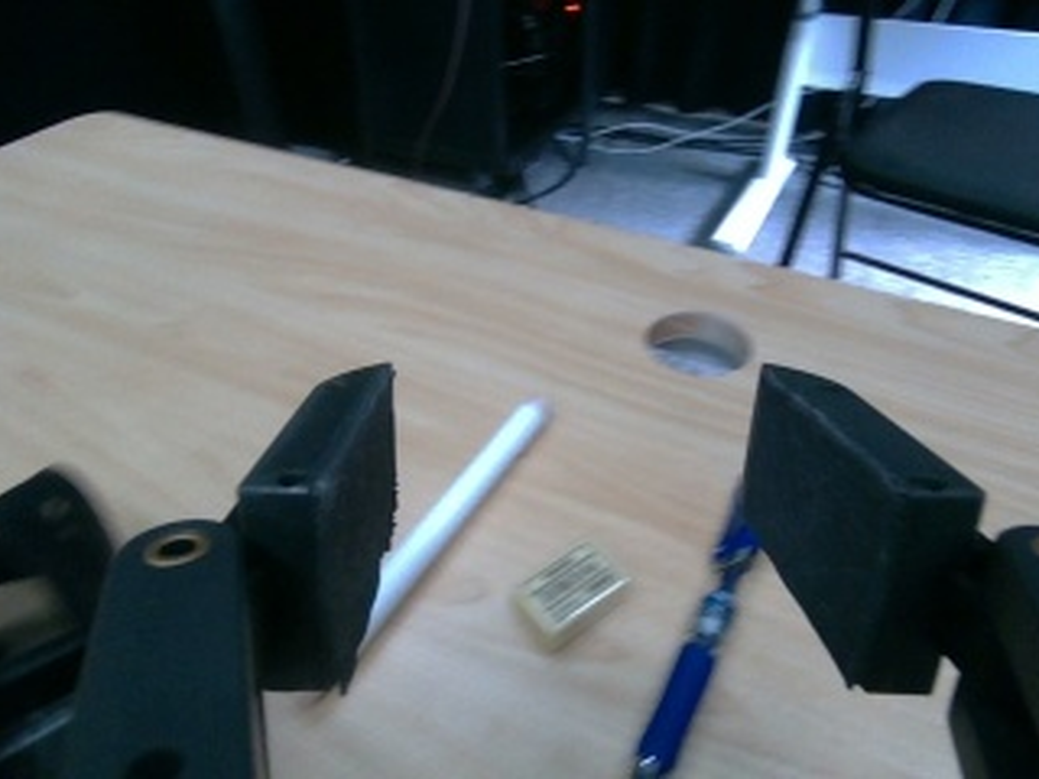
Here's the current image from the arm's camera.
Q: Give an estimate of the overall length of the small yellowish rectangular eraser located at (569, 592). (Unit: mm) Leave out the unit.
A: 34
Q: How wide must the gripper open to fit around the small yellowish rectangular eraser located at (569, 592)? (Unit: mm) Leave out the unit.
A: 22
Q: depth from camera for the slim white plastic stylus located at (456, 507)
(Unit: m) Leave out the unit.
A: 0.257
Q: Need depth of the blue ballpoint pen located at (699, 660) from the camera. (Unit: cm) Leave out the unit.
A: 21.1
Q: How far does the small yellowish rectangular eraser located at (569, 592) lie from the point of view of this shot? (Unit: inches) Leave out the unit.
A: 8.9
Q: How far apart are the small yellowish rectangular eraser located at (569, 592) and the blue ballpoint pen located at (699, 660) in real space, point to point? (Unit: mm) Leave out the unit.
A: 44
